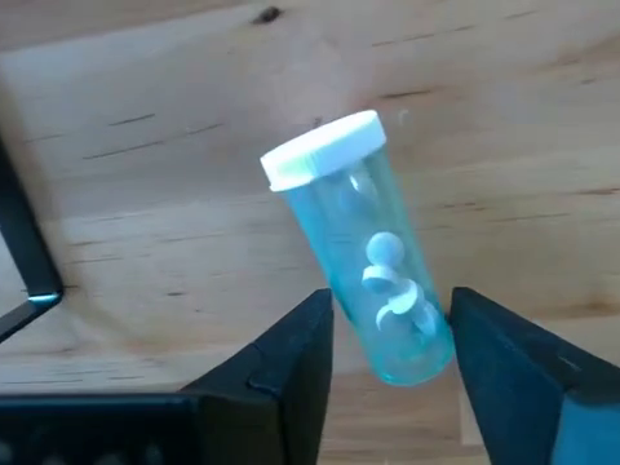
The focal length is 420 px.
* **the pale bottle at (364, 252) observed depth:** 0.09 m
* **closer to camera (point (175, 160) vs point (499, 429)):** point (499, 429)
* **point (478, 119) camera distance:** 0.10 m
